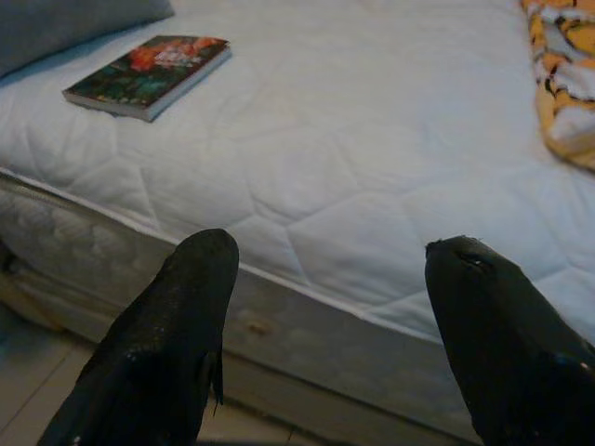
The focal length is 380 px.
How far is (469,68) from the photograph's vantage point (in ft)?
1.692

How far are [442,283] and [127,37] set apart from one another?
2.244 ft

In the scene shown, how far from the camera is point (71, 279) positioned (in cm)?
56.1

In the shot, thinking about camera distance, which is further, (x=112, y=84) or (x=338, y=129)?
(x=112, y=84)

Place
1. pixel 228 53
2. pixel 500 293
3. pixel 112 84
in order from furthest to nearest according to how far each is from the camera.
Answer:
pixel 228 53 > pixel 112 84 > pixel 500 293

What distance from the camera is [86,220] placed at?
17.28 inches

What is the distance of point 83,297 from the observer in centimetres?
59.6

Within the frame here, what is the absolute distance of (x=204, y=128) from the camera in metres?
0.427

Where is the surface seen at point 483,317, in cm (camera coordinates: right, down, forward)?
(3.5, 1.8, 7.1)

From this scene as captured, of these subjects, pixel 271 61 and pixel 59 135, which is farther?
pixel 271 61

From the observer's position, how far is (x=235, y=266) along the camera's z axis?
104 millimetres

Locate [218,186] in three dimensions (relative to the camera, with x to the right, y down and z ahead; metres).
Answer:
(-0.083, -0.038, 0.388)

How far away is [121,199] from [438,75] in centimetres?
42.8

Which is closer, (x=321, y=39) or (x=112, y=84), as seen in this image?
(x=112, y=84)

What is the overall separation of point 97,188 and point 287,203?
22.3cm

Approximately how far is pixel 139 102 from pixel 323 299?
31.1 cm

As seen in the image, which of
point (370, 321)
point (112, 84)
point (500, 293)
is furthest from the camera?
point (112, 84)

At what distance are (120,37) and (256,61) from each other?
0.818 ft

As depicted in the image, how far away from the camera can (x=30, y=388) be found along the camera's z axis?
80.0 cm

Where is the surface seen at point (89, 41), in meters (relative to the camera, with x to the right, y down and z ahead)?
(-0.338, -0.293, 0.602)

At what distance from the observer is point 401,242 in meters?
0.343

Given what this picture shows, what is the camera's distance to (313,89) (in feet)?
1.578

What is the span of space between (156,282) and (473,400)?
6.7 cm
